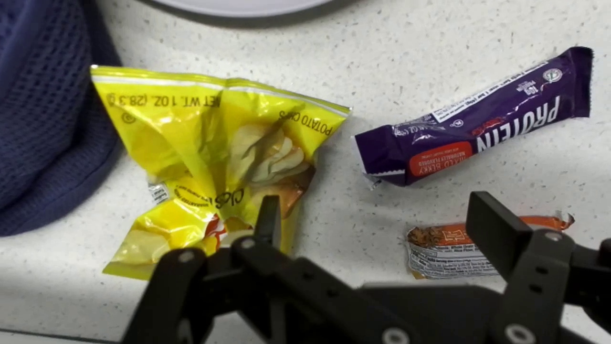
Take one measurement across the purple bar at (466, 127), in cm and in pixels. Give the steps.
Physical span ≈ 14.5 cm
Edges: (364, 169), (590, 77)
Apparent span = √((590 − 364)² + (169 − 77)²) = 244 px
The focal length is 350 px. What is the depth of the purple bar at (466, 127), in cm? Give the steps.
Distance = focal length × physical span / apparent span = 350 × 14.5 / 244 = 20.8 cm
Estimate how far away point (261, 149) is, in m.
0.206
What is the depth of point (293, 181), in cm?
22.6
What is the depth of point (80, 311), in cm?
29.5
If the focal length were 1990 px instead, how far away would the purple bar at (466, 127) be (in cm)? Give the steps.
Distance = focal length × physical span / apparent span = 1990 × 14.5 / 244 = 118.3 cm
